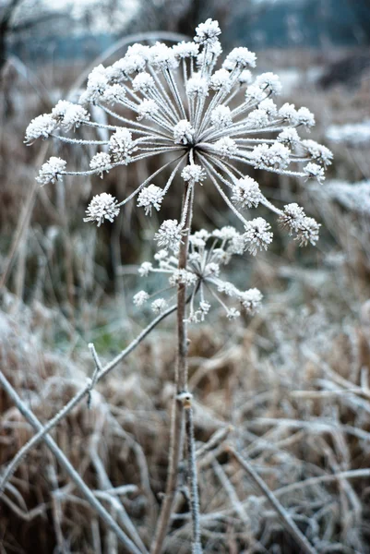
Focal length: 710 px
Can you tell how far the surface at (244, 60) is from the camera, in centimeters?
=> The surface at (244, 60) has a depth from the camera of 35.9 cm.
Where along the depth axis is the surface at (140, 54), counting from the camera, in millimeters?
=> In this image, the depth of the surface at (140, 54) is roughly 355 mm.
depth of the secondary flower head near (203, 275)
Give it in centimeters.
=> The secondary flower head near (203, 275) appears at a camera distance of 36.8 cm.
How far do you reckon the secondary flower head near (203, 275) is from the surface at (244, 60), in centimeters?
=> The estimated distance from the surface at (244, 60) to the secondary flower head near (203, 275) is 11.2 cm.
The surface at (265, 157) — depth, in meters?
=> The surface at (265, 157) has a depth from the camera of 0.329 m.
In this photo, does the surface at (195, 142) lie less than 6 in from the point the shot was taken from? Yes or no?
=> No
